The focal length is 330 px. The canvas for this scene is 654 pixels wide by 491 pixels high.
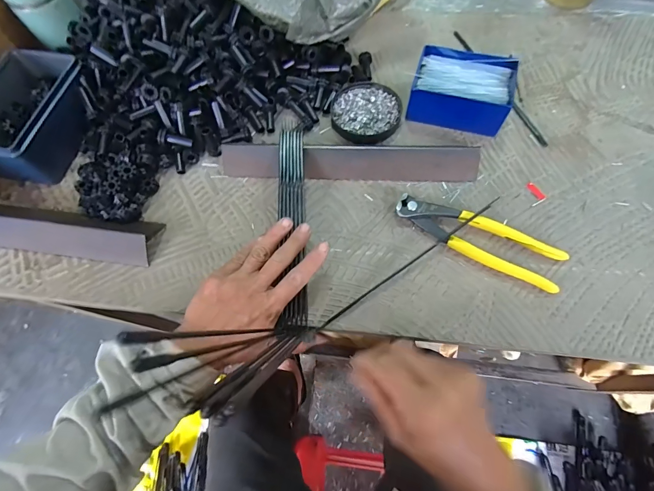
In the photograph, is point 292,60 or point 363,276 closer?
point 363,276

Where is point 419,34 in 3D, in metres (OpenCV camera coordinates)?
(0.133, -0.302, 0.471)

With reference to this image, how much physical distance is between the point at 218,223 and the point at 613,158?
449mm

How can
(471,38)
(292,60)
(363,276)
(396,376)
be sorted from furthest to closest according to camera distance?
(471,38), (292,60), (363,276), (396,376)

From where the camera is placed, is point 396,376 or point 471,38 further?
point 471,38

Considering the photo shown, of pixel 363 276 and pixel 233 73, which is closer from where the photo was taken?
pixel 363 276

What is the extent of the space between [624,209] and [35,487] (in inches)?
21.95

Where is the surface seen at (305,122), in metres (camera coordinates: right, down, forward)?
(-0.026, -0.147, 0.391)

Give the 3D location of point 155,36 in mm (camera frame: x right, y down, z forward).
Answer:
(-200, -243, 383)

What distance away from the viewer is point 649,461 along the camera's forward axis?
87.0 centimetres

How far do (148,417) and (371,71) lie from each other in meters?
0.45

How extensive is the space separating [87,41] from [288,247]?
37.2cm

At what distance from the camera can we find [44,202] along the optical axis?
0.38 metres

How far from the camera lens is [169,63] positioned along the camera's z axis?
0.39m

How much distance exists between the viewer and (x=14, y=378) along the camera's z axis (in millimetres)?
1155

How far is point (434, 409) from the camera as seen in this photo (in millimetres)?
221

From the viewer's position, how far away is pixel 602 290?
0.31m

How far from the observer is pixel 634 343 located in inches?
11.37

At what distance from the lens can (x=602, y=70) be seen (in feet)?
1.41

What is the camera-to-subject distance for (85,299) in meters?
0.33

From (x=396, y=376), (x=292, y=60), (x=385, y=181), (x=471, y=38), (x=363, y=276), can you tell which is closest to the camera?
(x=396, y=376)

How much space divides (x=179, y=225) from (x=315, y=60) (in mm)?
266

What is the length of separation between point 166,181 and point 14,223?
17.4cm
